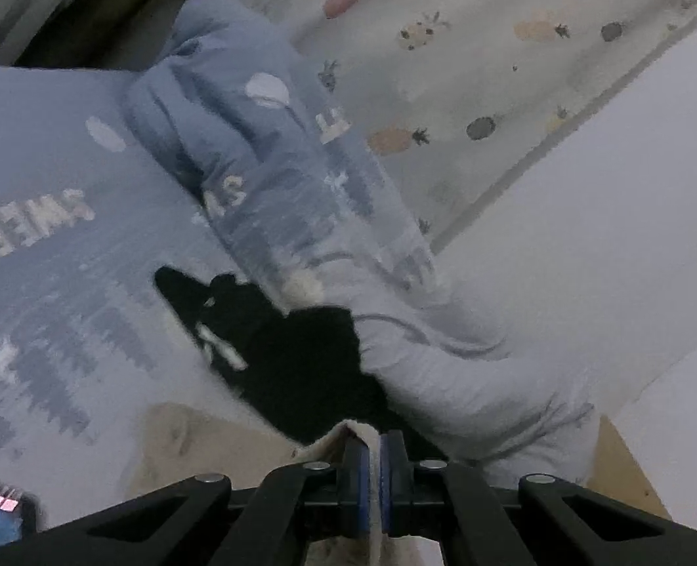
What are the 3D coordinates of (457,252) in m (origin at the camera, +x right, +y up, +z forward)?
(0.319, 0.093, 1.416)

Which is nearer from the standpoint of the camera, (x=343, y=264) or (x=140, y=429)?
(x=140, y=429)

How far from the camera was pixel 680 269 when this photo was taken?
1.377 metres

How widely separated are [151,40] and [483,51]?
894 mm

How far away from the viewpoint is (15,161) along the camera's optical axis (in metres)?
0.495

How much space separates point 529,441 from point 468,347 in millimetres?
266

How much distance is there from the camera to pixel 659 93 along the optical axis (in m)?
1.217

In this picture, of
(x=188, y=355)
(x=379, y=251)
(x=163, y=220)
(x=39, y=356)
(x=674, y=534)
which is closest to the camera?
(x=674, y=534)

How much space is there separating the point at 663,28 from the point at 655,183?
51.5 centimetres

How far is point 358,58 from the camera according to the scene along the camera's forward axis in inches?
49.05

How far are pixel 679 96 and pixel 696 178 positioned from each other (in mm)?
277

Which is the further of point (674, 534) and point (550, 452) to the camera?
point (550, 452)

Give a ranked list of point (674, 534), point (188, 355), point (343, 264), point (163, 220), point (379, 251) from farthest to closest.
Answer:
1. point (379, 251)
2. point (343, 264)
3. point (163, 220)
4. point (188, 355)
5. point (674, 534)

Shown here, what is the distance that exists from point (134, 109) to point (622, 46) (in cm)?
131.5

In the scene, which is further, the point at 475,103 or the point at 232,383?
the point at 475,103

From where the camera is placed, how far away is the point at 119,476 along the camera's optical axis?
370 mm

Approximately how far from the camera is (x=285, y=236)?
2.695ft

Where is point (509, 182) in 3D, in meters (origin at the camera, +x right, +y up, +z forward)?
(0.459, 0.296, 1.345)

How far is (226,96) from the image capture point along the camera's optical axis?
818mm

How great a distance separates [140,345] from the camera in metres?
0.507

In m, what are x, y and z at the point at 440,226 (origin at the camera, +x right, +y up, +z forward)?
(0.260, 0.164, 1.387)

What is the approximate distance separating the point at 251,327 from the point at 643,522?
591mm

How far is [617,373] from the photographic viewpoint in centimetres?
150.1
